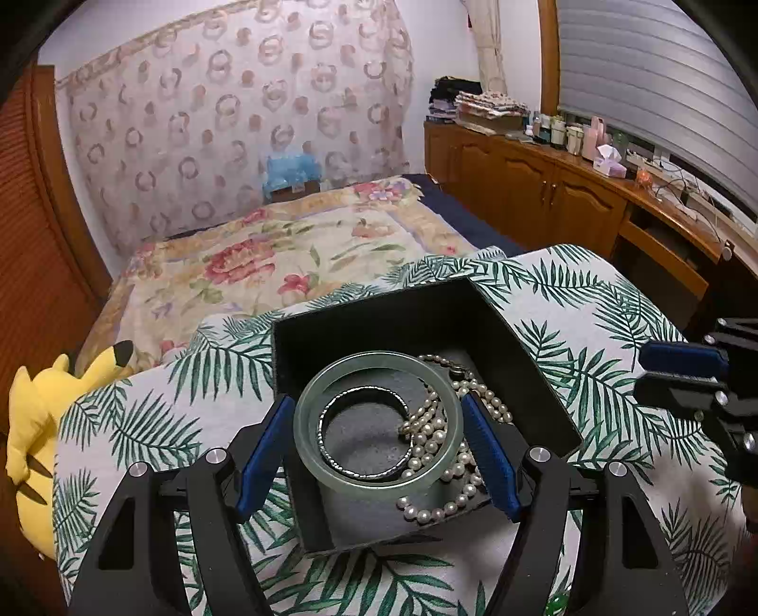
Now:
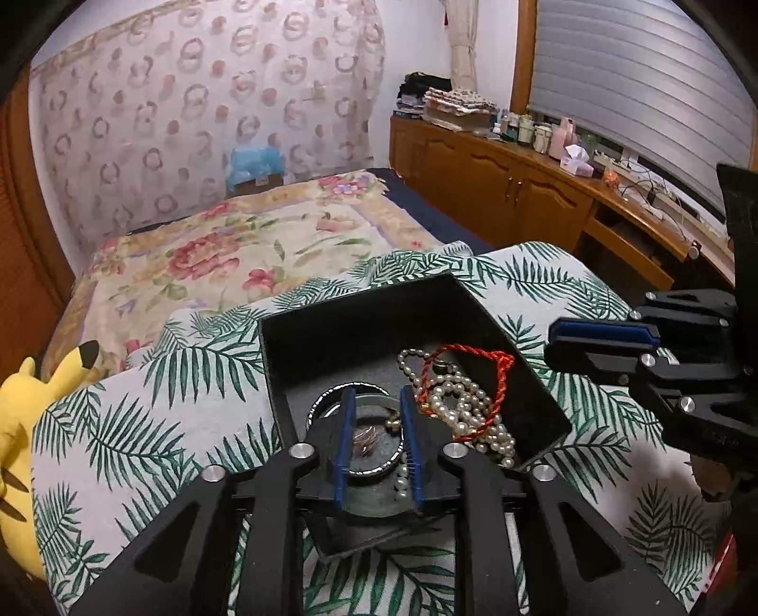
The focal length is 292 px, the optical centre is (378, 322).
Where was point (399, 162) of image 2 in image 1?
[434, 168]
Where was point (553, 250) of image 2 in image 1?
[583, 253]
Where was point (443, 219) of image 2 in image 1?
[478, 224]
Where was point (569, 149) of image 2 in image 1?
[601, 150]
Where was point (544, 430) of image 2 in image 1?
[556, 443]
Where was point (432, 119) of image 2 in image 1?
[464, 123]
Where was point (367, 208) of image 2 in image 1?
[402, 214]
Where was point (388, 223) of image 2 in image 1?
[423, 229]
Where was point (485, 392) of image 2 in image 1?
[501, 400]
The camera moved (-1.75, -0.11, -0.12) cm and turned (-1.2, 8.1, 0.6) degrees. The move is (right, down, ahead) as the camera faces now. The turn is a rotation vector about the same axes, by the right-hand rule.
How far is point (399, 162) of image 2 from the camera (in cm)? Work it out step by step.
Same point in image 1: (434, 168)
Lens distortion: too large to triangulate
Depth by eye: about 189.5 cm
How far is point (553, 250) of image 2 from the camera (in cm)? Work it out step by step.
Same point in image 1: (583, 253)
Lens distortion: too large to triangulate
Depth by eye: about 33.7 cm
